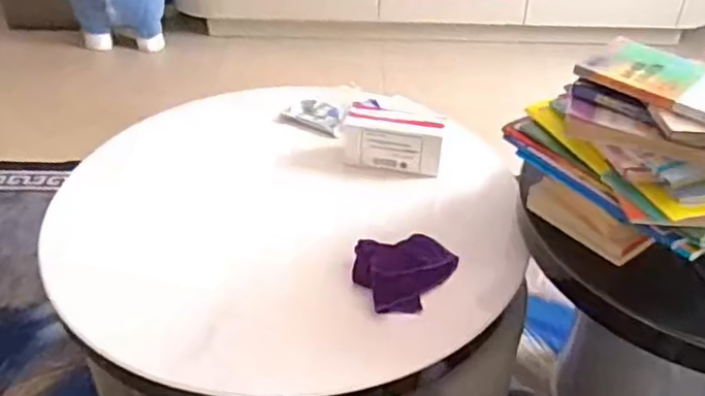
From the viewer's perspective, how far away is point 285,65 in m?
2.674

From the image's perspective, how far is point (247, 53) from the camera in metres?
2.671

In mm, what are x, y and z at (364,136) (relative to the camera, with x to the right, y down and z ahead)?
(24, -112, 1205)

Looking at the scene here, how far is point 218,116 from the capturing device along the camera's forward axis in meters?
1.361

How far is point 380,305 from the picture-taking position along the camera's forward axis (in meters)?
0.943

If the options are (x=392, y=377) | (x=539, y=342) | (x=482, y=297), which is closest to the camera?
(x=392, y=377)

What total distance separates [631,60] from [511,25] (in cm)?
172.9

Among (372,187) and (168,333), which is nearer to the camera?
(168,333)

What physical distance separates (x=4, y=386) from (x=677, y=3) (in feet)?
8.083

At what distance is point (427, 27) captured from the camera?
2662 millimetres

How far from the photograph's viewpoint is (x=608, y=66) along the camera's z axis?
2.898 ft

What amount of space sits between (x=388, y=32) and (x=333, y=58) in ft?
0.795

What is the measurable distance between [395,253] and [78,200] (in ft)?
1.840

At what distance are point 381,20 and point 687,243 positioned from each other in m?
1.934

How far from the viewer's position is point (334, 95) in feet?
4.575

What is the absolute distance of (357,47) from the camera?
2.683 m

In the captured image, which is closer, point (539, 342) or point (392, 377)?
point (392, 377)

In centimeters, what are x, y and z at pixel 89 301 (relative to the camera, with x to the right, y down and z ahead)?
(-36.6, 14.3, 95.7)

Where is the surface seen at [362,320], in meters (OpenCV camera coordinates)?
(0.016, 0.167, 0.935)

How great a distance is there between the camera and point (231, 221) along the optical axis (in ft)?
3.882

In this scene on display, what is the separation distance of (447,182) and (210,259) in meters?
0.443

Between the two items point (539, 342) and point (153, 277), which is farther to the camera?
point (539, 342)

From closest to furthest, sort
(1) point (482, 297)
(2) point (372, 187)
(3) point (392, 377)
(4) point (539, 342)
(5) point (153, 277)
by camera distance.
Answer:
(3) point (392, 377) → (5) point (153, 277) → (1) point (482, 297) → (2) point (372, 187) → (4) point (539, 342)
